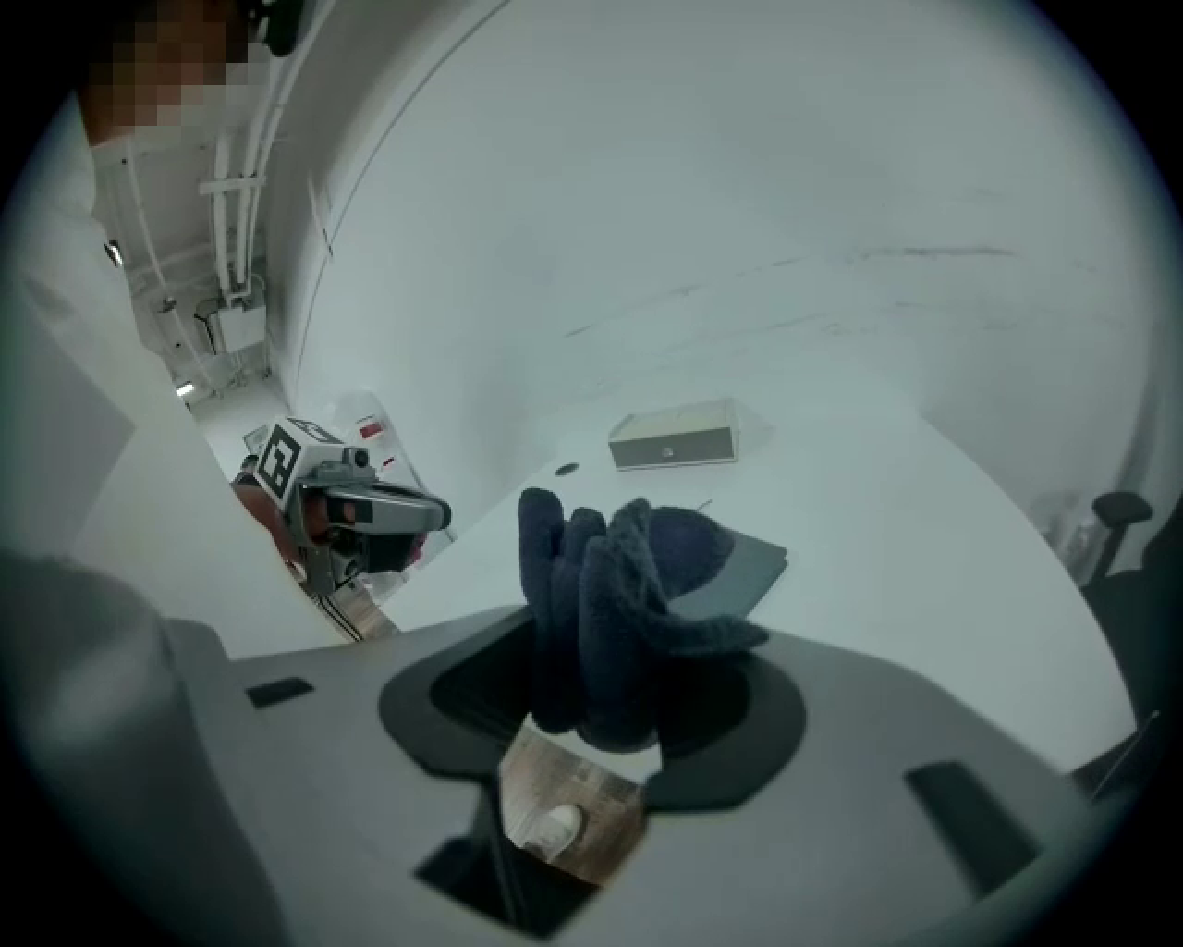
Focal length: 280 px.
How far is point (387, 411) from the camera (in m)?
1.321
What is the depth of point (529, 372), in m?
0.764
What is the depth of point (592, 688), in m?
0.078
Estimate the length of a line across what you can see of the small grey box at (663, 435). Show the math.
True size ≈ 24.3 cm
Edge pixels: (608, 440), (734, 429)
Size in pixels = sqrt((734 - 608)^2 + (440 - 429)^2) = 126 px
